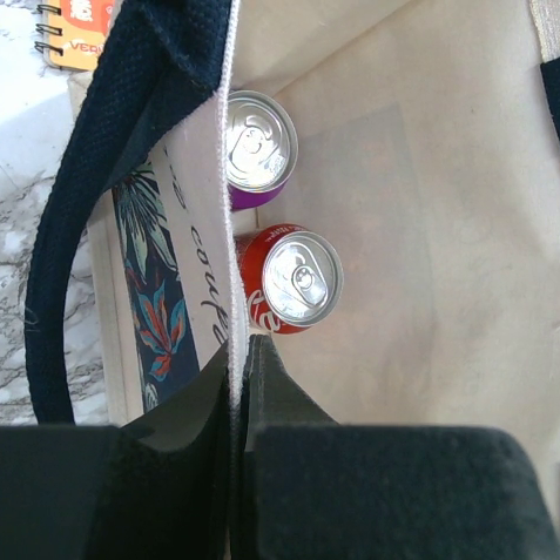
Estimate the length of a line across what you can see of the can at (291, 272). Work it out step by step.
True span ≈ 6.1 cm
Endpoints: (282, 225), (302, 330)
Apparent span = √((302 - 282)² + (330 - 225)²) = 107 px
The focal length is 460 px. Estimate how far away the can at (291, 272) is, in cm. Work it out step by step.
Distance from the camera = focal length · true span / apparent span = 460 · 6.1 / 107 = 26.2 cm
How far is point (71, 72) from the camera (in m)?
0.306
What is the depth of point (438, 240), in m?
0.256
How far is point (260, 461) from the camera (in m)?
0.032
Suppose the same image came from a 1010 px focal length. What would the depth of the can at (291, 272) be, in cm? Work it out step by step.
Distance from the camera = focal length · true span / apparent span = 1010 · 6.1 / 107 = 57.6 cm
